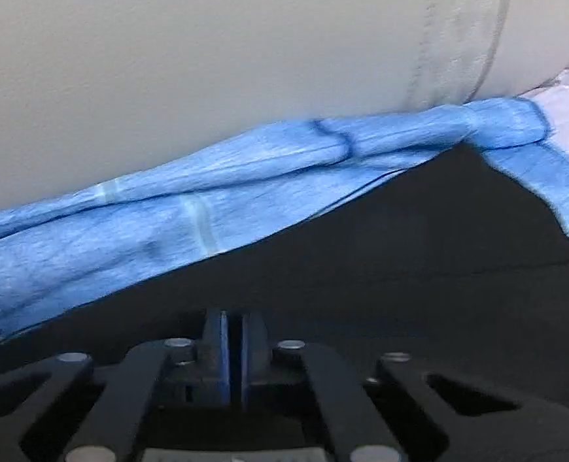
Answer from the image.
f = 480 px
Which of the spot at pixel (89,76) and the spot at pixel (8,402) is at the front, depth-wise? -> Of the spot at pixel (89,76) and the spot at pixel (8,402), the shallower in depth is the spot at pixel (8,402).
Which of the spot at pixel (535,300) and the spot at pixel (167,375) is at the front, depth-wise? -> Of the spot at pixel (535,300) and the spot at pixel (167,375), the shallower in depth is the spot at pixel (167,375).
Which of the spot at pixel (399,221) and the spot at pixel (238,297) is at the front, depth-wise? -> Of the spot at pixel (399,221) and the spot at pixel (238,297), the shallower in depth is the spot at pixel (238,297).
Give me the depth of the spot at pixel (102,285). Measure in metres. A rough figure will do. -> The spot at pixel (102,285) sits 0.19 m from the camera.
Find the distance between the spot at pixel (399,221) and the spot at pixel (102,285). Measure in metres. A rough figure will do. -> The spot at pixel (102,285) lies at a distance from the spot at pixel (399,221) of about 0.14 m.
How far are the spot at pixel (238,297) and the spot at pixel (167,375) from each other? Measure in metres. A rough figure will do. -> A string stretched from the spot at pixel (238,297) to the spot at pixel (167,375) would measure 0.10 m.
